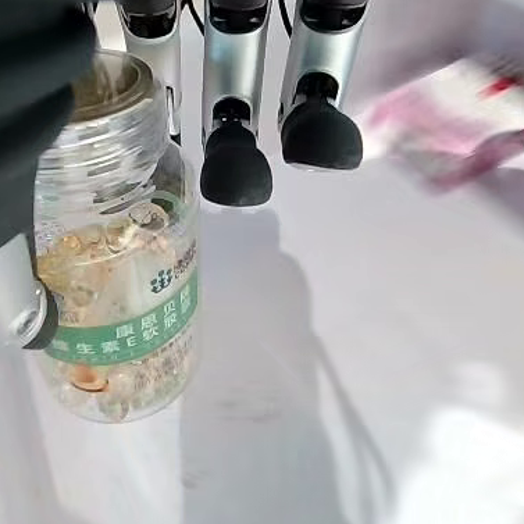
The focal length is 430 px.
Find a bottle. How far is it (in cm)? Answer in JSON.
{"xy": [117, 203], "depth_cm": 9.7}
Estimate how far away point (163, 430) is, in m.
0.180
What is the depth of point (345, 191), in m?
0.233
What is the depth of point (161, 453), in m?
0.175
